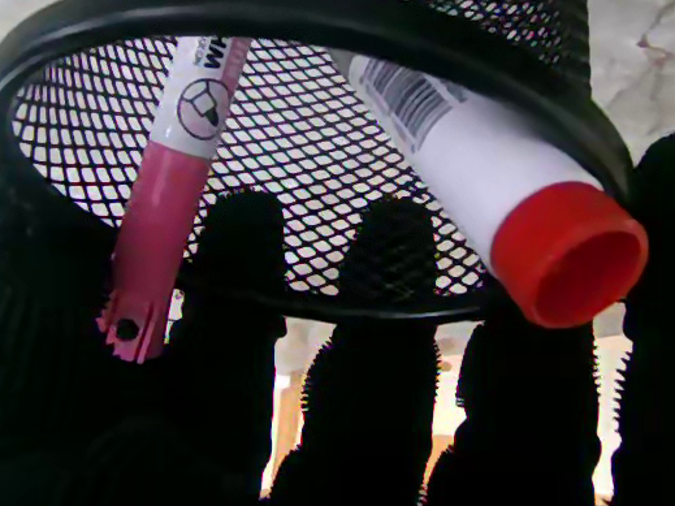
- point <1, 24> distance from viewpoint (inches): 8.9
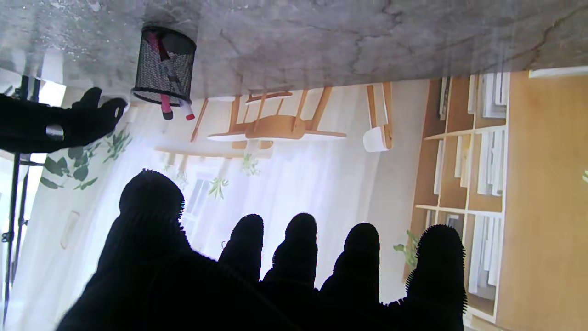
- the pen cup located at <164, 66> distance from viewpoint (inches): 15.2
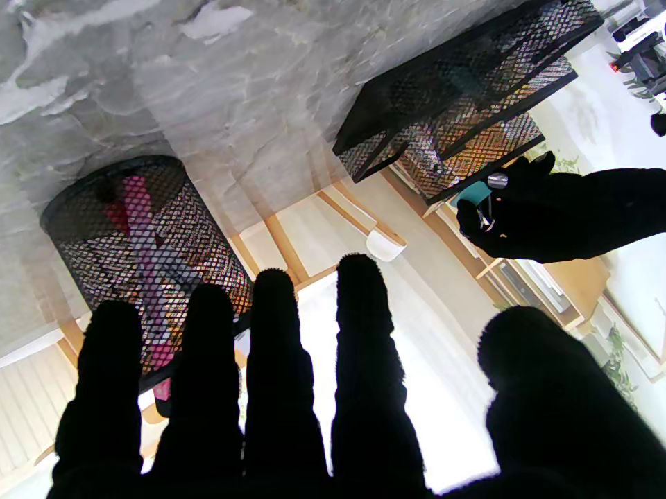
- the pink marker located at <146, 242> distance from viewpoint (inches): 7.0
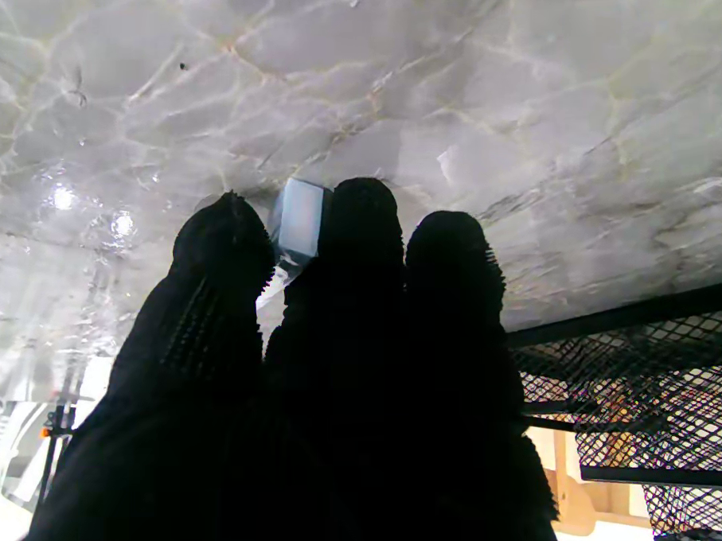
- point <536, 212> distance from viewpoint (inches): 5.1
